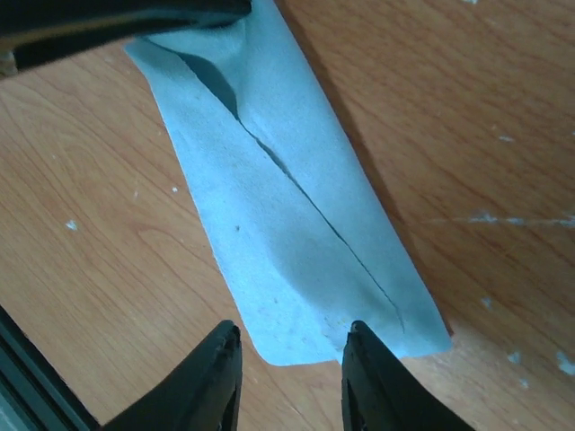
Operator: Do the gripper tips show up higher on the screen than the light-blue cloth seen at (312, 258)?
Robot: No.
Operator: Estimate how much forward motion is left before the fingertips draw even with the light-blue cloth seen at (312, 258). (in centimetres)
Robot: Close to 2.7 centimetres.
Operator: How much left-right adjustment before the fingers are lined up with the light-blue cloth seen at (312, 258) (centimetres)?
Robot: Roughly 0.6 centimetres right.
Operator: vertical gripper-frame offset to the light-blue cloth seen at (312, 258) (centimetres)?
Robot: Looks like 0.6 centimetres up.
